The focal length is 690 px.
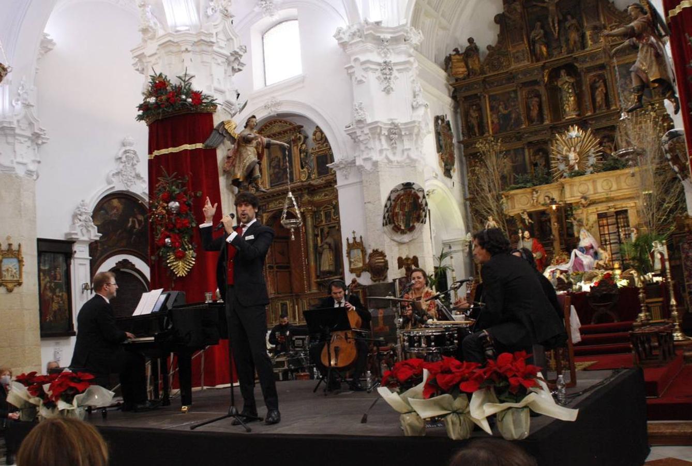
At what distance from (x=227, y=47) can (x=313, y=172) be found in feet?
34.2

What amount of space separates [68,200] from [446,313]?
1289cm

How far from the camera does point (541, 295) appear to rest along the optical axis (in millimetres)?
4992

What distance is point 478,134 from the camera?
2355 cm

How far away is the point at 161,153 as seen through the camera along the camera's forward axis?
10.3m

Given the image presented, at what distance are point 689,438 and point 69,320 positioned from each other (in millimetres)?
13713

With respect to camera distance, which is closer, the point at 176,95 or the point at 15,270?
the point at 176,95

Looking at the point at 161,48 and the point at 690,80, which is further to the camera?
the point at 161,48

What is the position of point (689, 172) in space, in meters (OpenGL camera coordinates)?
(6.40, 1.13, -12.96)

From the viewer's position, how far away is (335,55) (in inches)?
778

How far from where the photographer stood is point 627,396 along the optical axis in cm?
579

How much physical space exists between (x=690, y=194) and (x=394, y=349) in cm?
996

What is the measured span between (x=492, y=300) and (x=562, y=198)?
1716 centimetres

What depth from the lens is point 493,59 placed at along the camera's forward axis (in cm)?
2381

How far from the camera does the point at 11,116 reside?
13680 millimetres

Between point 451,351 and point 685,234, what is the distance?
12777 mm

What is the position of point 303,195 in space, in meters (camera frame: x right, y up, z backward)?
(-1.32, 1.15, -21.67)

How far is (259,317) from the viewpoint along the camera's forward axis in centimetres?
547

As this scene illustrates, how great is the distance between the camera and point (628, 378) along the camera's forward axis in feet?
19.7

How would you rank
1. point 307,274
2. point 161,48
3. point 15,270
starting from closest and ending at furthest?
point 161,48 → point 15,270 → point 307,274

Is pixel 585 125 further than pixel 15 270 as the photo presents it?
Yes

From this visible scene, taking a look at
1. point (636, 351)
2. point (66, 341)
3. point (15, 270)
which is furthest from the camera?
point (66, 341)

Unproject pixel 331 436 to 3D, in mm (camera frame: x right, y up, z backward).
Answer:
(-93, -1284, -4395)
